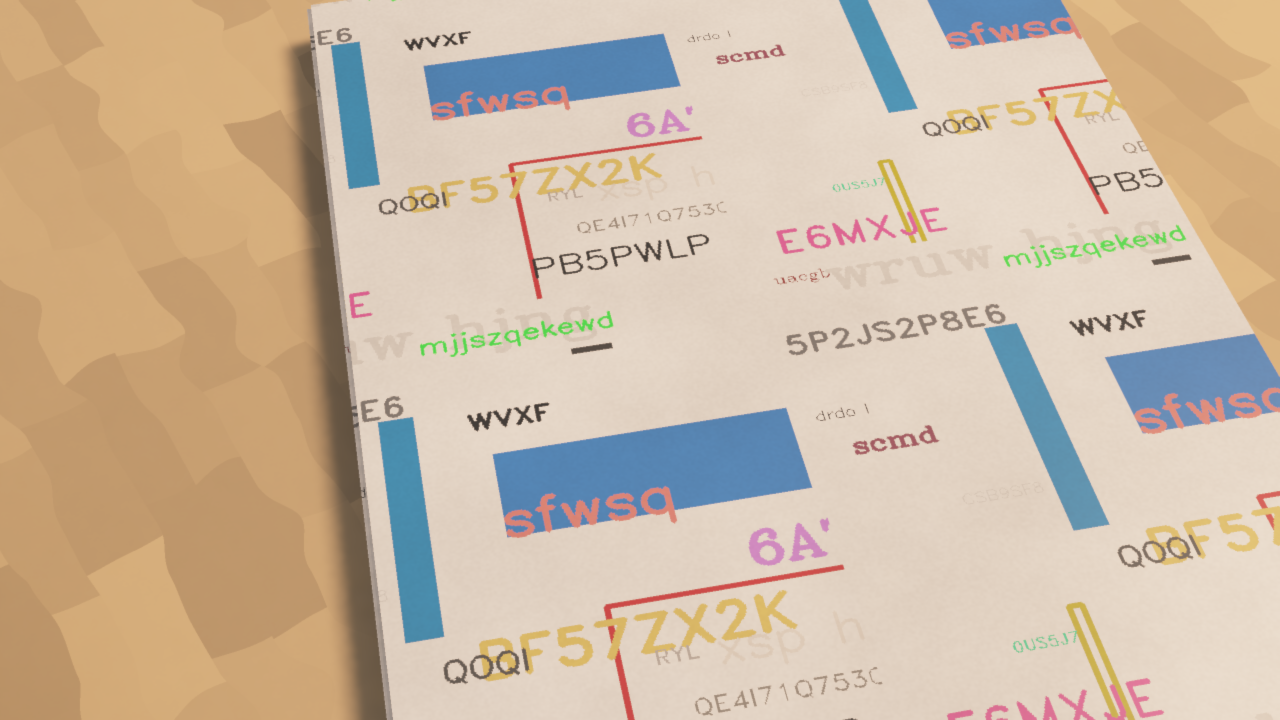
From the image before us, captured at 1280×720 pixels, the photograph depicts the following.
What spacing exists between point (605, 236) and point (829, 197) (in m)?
0.045

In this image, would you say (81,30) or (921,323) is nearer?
(921,323)

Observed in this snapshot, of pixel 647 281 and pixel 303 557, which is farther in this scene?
pixel 647 281

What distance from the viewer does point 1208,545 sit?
0.311 meters

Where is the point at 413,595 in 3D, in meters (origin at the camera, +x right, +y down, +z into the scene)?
(-0.037, 0.039, 0.308)

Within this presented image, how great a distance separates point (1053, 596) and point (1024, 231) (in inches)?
3.43

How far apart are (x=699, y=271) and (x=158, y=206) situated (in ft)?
0.382

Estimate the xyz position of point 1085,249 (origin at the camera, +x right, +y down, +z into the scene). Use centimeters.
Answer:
(8.5, -2.1, 36.0)

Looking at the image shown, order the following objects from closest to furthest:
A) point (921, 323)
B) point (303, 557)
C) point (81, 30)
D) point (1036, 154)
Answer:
point (303, 557) < point (921, 323) < point (1036, 154) < point (81, 30)

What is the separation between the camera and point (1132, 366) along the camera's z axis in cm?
33.9

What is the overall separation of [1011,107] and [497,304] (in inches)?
4.64

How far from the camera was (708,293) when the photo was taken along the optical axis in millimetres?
355

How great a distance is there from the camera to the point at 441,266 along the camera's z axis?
36.1 centimetres

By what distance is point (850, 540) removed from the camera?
31.4cm

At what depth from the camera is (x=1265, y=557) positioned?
0.309 meters

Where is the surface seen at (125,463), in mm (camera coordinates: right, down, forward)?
(-94, 19, 341)

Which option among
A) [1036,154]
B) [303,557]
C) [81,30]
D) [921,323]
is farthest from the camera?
[81,30]

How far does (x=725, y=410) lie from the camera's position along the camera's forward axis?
334 millimetres

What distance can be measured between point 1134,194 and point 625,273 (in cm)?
10.2

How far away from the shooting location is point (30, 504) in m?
0.335

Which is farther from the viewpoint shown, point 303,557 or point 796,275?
point 796,275

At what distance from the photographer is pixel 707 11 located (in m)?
0.415

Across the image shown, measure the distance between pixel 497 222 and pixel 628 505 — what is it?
0.076 meters
